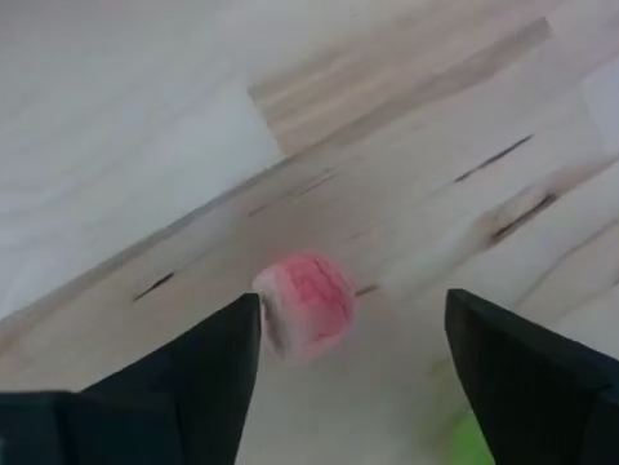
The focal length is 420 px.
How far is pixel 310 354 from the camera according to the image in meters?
0.12

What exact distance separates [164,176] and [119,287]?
3.3cm

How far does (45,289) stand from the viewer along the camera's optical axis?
11.4 centimetres

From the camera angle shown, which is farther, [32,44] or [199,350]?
[32,44]

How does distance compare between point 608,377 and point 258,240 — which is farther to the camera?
point 258,240

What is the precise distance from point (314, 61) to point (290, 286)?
0.206ft

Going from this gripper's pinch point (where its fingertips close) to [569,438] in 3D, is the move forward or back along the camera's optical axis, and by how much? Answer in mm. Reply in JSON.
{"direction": "back", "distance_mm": 49}

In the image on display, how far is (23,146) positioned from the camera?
111 millimetres

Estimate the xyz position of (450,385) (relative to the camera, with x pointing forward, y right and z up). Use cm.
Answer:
(12.8, 4.4, -4.7)

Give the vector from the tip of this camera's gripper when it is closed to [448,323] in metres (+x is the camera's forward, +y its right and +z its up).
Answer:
(-0.005, 0.024, -0.003)

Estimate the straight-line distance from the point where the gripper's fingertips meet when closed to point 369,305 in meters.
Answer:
0.02

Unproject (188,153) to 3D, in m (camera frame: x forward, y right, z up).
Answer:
(0.116, -0.033, 0.022)

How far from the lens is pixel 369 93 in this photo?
120mm

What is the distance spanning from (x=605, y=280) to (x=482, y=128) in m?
0.06

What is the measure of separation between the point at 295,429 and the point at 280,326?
1.50 inches

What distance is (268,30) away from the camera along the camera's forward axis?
11.6 cm

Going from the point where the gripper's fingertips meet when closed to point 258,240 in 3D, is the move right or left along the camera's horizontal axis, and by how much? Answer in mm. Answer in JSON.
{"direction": "left", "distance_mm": 25}

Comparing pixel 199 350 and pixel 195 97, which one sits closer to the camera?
pixel 199 350

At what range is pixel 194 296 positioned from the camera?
0.12m

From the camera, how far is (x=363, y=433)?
0.13 m

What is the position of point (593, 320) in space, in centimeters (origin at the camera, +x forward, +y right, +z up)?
(13.1, 9.1, -2.8)

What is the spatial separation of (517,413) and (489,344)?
1.3 cm

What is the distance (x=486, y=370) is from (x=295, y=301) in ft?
0.15

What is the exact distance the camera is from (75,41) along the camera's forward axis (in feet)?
0.36

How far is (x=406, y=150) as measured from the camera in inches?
4.79
